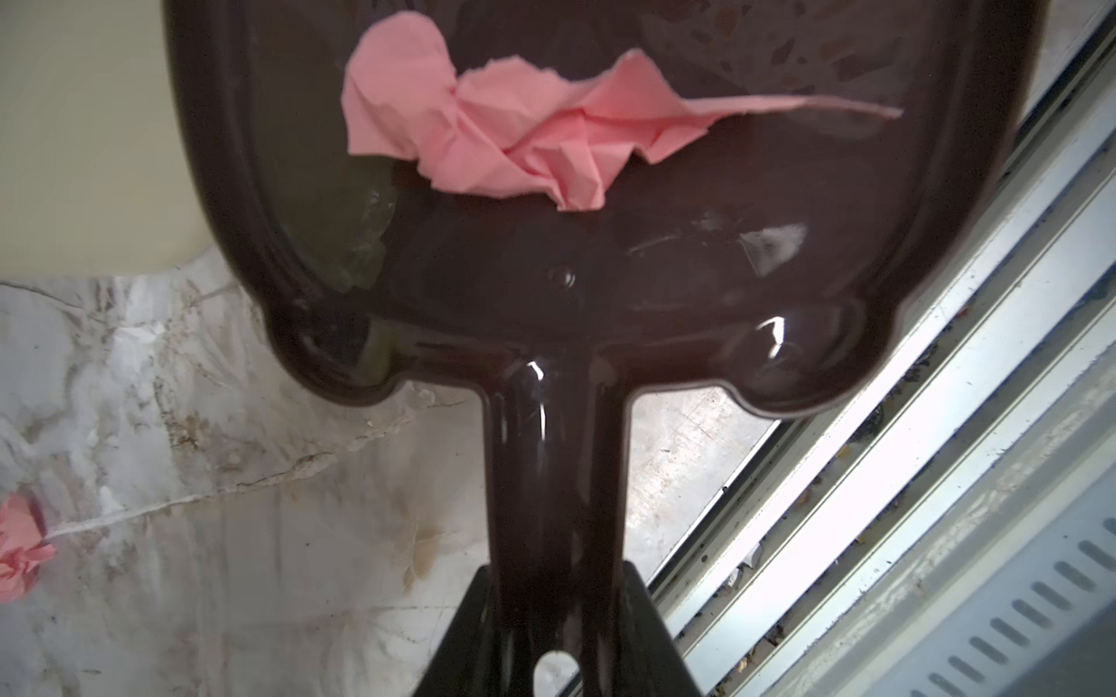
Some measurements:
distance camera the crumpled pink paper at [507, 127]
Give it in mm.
Approximately 71 millimeters
